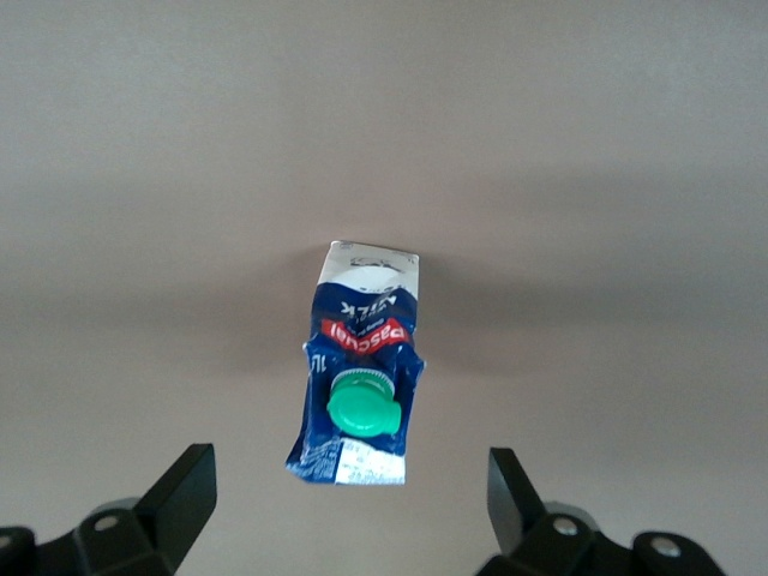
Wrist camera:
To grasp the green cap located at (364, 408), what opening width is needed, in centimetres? It's about 3.2 cm across.
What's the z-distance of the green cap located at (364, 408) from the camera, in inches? Around 8.5 in.
